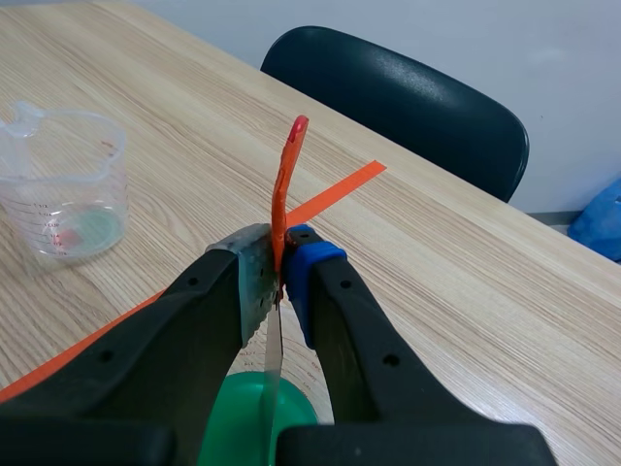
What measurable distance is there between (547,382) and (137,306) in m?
0.320

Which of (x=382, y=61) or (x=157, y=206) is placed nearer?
(x=157, y=206)

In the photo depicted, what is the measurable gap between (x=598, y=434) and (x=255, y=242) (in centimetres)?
30.8

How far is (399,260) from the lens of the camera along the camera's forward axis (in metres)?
0.361

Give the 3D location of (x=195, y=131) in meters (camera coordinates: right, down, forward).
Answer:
(-0.146, -0.119, 0.456)

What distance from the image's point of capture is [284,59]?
60.9cm

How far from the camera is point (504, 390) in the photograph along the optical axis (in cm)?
28.2

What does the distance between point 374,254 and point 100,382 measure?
12.41 inches

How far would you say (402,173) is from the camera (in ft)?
1.541

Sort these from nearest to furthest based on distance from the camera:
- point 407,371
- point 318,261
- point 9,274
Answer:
point 407,371 < point 318,261 < point 9,274

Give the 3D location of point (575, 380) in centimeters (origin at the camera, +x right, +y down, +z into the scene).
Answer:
(20.8, 12.0, 30.0)

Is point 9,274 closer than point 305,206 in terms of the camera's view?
Yes

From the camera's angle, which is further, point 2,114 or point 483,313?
point 2,114

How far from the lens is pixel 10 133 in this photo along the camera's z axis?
277mm

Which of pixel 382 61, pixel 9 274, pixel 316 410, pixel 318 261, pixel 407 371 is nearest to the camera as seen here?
pixel 407 371

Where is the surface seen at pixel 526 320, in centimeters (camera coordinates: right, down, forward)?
(18.7, 8.1, 33.5)

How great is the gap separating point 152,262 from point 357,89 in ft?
1.342

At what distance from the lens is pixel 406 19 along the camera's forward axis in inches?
35.51

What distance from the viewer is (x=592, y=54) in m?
1.094

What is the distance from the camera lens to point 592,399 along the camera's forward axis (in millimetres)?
290

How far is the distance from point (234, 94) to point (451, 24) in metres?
0.683

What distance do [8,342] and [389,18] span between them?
942 millimetres

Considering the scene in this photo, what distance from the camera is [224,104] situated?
51.6 centimetres
